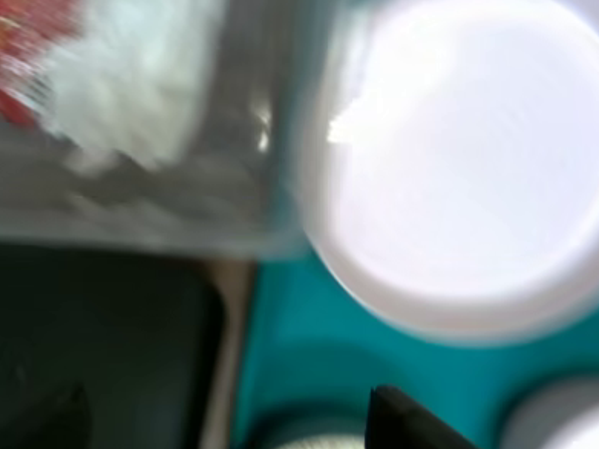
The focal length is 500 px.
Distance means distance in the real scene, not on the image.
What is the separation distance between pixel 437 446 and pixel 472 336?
8.79 inches

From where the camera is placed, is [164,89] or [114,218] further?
[114,218]

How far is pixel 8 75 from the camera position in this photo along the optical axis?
0.667ft

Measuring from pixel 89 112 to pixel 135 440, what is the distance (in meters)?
0.196

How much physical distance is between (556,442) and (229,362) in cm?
18.3

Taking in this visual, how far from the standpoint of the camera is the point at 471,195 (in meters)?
0.278

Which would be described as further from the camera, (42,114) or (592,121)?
(592,121)

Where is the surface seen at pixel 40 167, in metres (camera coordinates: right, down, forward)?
(-0.136, -0.030, 0.247)

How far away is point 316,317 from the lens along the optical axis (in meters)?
0.287

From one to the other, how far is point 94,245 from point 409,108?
181mm

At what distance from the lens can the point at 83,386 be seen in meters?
0.278

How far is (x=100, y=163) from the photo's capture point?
24.6 cm

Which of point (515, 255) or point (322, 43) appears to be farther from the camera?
point (515, 255)

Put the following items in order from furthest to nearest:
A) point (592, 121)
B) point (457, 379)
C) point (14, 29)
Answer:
point (457, 379), point (592, 121), point (14, 29)

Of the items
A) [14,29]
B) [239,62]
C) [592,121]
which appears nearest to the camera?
[14,29]

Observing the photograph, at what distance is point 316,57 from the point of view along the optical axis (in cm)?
25.0

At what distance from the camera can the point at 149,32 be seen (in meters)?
0.210

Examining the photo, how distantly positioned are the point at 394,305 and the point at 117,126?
0.170 metres

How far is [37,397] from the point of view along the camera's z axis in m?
0.277

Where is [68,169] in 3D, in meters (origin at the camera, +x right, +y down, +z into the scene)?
(-0.122, -0.029, 0.249)

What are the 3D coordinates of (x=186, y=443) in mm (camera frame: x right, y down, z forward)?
(-68, 132, 292)

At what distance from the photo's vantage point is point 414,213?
0.276 m

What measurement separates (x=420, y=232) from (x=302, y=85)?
0.330ft
